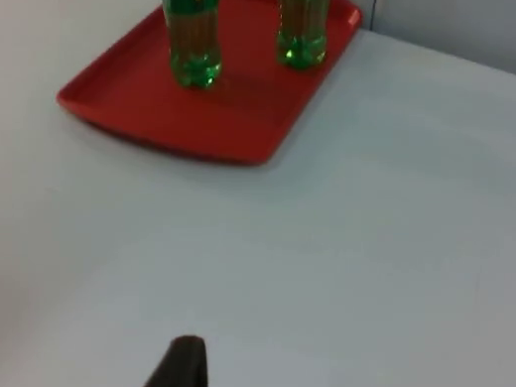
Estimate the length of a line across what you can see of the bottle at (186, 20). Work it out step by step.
True size ≈ 5.3 cm
Edges: (166, 21), (216, 20)
Size in pixels = √((216 − 166)² + (21 − 20)²) = 50 px
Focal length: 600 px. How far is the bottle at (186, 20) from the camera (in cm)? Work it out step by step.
Distance = focal length × true size ÷ size in pixels = 600 × 5.3 ÷ 50 = 63.6 cm
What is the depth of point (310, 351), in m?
0.46
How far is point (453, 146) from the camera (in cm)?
62.1
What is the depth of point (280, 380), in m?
0.44
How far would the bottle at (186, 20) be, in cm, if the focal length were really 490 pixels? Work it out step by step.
Distance = focal length × true size ÷ size in pixels = 490 × 5.3 ÷ 50 = 51.9 cm
